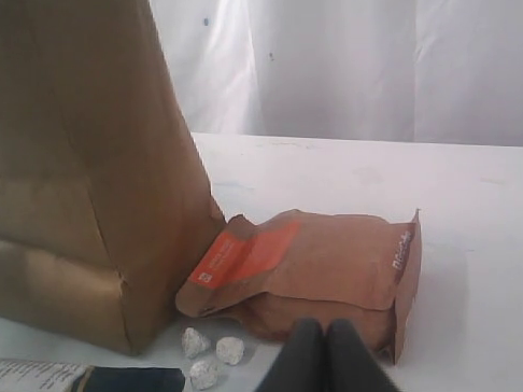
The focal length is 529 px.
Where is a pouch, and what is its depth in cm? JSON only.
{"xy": [305, 268], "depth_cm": 39.4}
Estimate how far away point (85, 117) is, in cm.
31.2
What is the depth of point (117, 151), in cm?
33.6
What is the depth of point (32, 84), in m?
0.294
